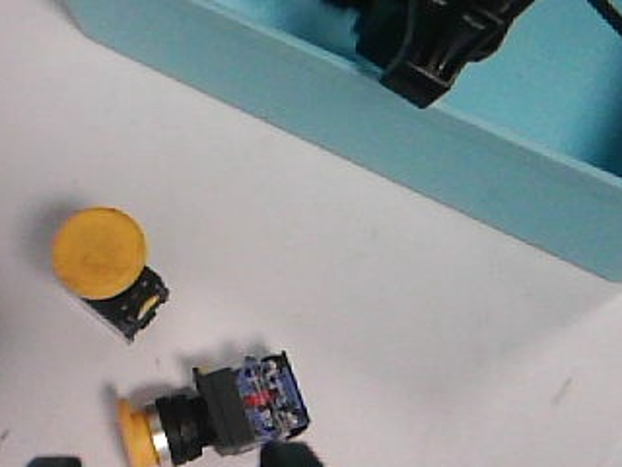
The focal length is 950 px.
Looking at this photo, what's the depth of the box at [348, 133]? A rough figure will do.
About 0.44 m.
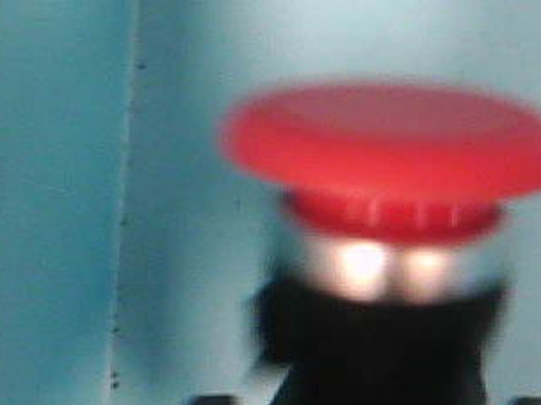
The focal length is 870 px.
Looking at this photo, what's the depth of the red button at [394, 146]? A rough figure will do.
About 0.14 m.
